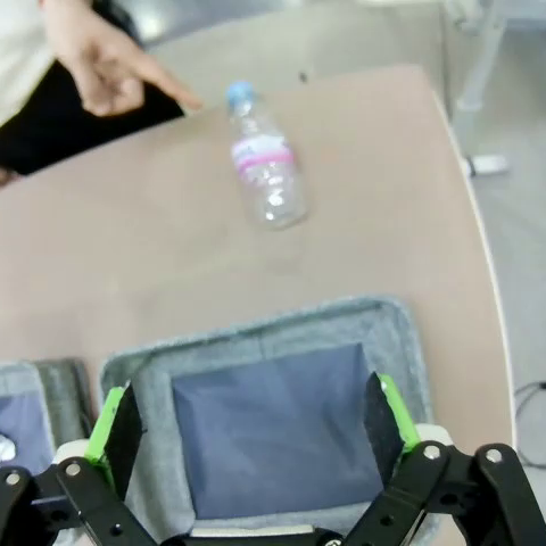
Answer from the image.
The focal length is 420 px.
In the camera's frame, what displacement brings the blue cap at (241, 91) to where the bottle at (264, 159) is? Give left/right, up/down and forward/back.
Options: left 2.1 cm, up 9.2 cm, back 3.1 cm | right 2.1 cm, down 9.2 cm, back 3.1 cm | left 2.1 cm, down 9.2 cm, back 3.1 cm | right 2.1 cm, up 9.2 cm, back 3.1 cm

right 2.1 cm, down 9.2 cm, back 3.1 cm

Is a finger opening of 3 cm too small for the bottle?
Options: No | Yes

Yes

